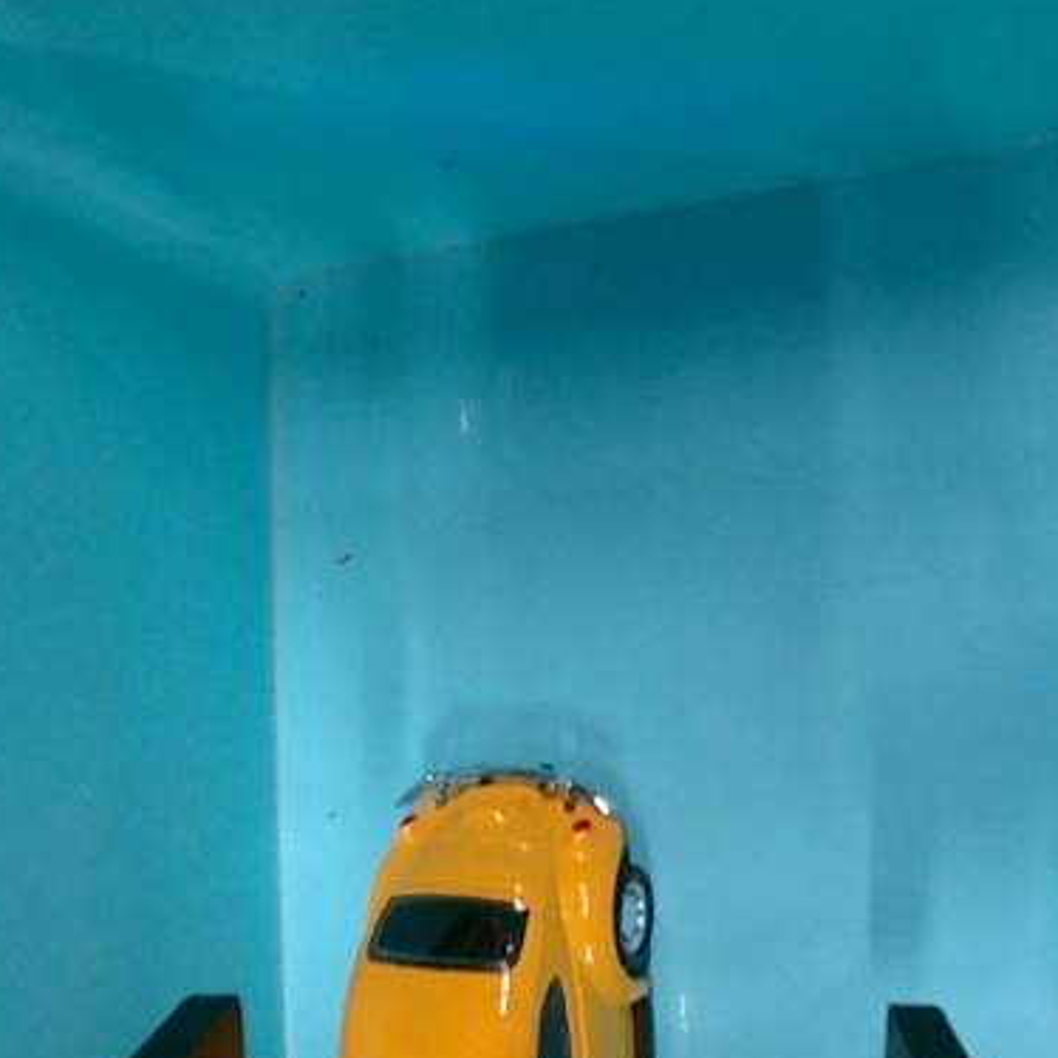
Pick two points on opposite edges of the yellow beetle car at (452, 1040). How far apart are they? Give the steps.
Physical size ≈ 5.1 cm
Edges: (340, 1044), (651, 1034)
Size in pixels = √((651 − 340)² + (1044 − 1034)²) = 311 px
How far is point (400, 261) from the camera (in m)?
0.207
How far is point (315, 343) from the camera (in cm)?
21.4
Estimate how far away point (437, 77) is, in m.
0.153
